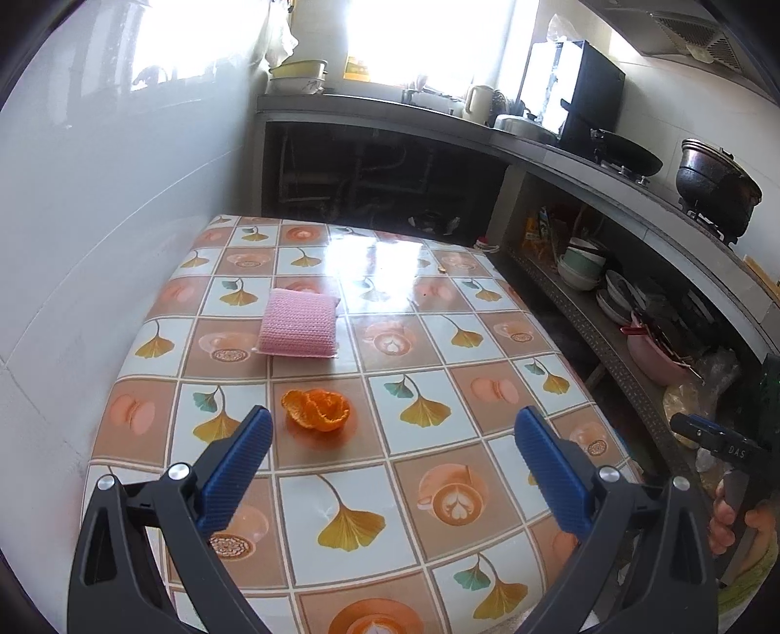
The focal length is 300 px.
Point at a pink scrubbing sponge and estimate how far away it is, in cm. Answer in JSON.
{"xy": [298, 324], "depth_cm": 31.6}
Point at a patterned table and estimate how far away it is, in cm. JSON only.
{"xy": [438, 351], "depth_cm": 37.1}
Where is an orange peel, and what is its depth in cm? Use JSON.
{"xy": [317, 409], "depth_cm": 24.0}
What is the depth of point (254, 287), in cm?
40.2
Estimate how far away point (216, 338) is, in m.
0.312
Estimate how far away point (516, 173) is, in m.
1.008
